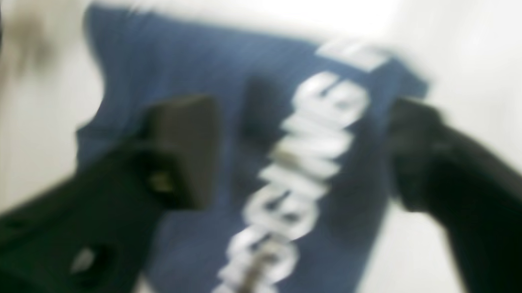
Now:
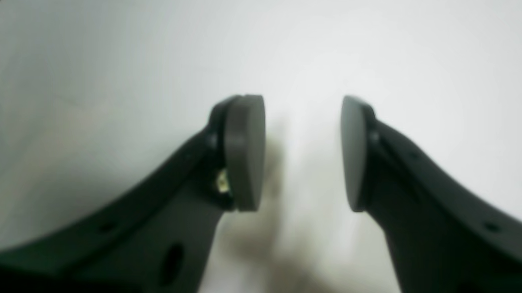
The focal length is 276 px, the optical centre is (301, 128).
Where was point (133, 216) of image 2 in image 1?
on the gripper
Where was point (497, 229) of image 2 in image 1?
on the gripper
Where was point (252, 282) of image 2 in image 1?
out of view
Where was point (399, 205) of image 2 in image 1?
on the gripper
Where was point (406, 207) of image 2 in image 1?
on the gripper
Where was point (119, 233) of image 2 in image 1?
on the gripper
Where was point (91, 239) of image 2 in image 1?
on the gripper
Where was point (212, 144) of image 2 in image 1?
on the gripper
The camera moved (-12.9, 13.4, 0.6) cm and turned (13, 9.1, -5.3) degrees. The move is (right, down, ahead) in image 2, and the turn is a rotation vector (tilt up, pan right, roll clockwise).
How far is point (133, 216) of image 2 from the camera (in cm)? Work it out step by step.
In image 1: it moves with the camera, so can't triangulate
Depth by eye ≈ 5.8 cm
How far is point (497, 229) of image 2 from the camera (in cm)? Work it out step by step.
In image 1: it moves with the camera, so can't triangulate
Depth by eye ≈ 5.3 cm
